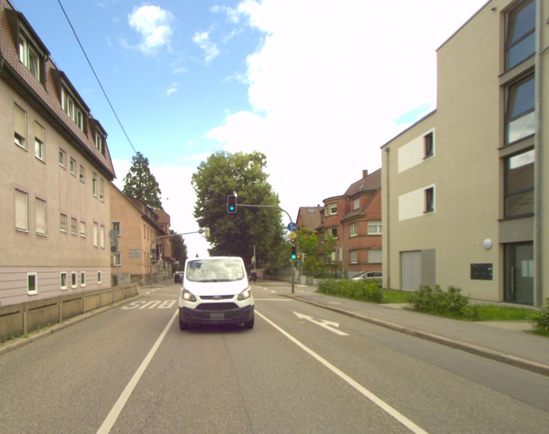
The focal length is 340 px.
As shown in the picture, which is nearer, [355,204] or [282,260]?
[355,204]

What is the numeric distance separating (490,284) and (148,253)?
97.1 ft

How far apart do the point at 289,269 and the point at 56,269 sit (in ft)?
102

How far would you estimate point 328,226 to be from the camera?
43.4m

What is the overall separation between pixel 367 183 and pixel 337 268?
12.8m

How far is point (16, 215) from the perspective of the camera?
9.87 m

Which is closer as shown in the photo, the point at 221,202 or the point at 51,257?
the point at 51,257

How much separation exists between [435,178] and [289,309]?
10750mm

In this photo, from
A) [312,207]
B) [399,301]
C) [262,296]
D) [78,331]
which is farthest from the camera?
[312,207]

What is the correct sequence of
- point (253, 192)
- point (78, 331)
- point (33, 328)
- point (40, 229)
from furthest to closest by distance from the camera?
1. point (253, 192)
2. point (40, 229)
3. point (78, 331)
4. point (33, 328)

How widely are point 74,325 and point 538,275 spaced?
15985mm

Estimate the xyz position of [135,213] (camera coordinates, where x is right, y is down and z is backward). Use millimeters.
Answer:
(-14102, -514, -32989)

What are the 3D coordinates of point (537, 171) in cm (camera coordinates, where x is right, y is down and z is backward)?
(890, -137, -1486)

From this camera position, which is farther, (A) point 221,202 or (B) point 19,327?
(A) point 221,202

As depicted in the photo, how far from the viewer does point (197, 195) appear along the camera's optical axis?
49118 millimetres

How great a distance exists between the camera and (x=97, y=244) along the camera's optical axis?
1815cm

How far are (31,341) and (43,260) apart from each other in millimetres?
5665

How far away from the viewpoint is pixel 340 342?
26.4ft

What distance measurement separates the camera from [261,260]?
76796mm

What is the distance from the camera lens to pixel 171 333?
858 centimetres

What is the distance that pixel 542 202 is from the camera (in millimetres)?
14543

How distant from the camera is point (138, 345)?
7.13 metres

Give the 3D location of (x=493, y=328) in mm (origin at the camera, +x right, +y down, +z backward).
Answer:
(5443, 2958, -9941)
